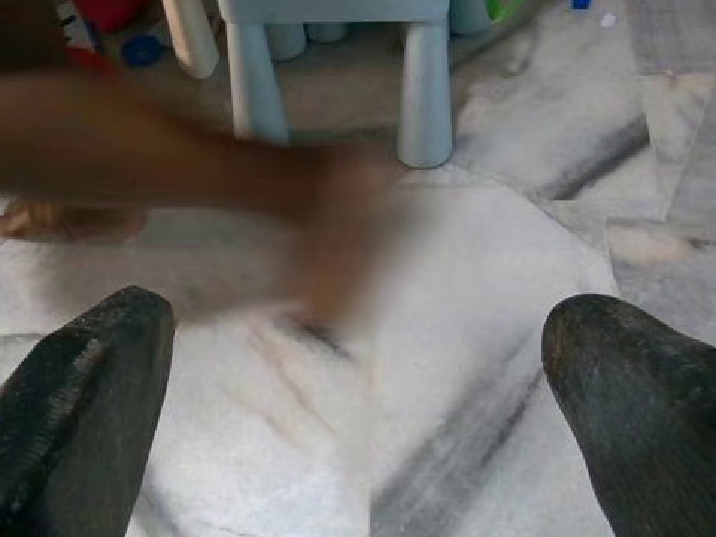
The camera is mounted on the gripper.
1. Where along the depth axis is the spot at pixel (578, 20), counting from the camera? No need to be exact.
Depth: 109 centimeters.
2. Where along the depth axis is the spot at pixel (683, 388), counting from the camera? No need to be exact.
Depth: 7 centimeters.
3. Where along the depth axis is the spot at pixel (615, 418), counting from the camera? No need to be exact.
Depth: 8 centimeters.
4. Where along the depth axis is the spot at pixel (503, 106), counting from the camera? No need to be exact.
Depth: 99 centimeters.
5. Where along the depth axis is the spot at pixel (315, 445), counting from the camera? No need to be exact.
Depth: 72 centimeters.
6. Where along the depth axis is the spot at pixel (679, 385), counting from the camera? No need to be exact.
Depth: 7 centimeters.
